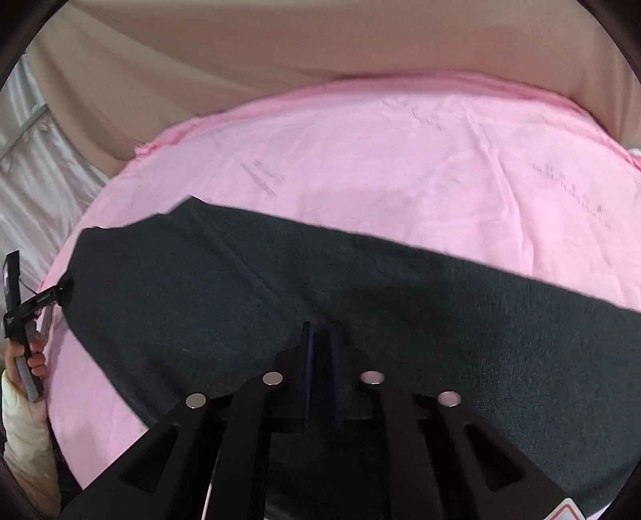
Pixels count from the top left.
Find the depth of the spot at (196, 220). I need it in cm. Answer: 18.8 centimetres
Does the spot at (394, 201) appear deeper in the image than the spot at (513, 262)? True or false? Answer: true
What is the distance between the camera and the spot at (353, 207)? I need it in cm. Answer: 14.7 centimetres
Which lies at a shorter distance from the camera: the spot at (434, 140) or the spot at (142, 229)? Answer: the spot at (434, 140)
